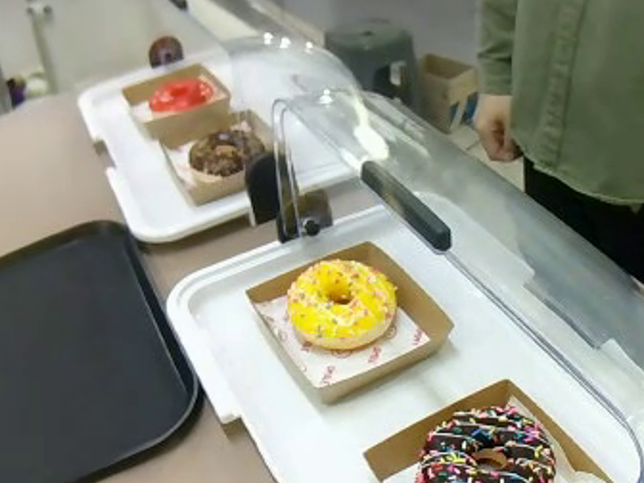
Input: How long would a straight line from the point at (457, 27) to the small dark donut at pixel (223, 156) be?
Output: 87.0 inches
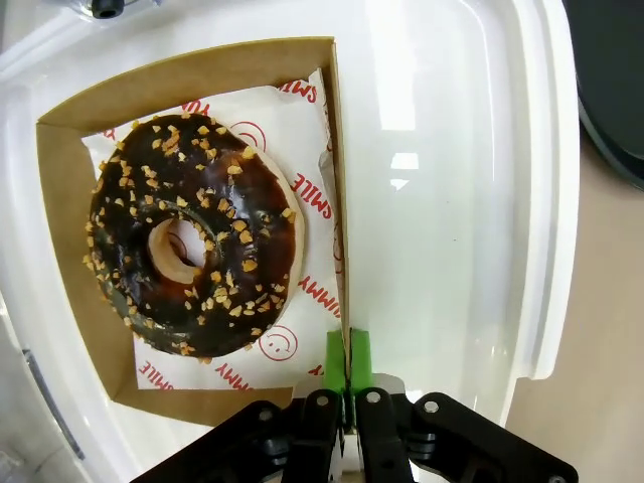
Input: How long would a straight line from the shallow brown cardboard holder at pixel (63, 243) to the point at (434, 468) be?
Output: 6.5 inches
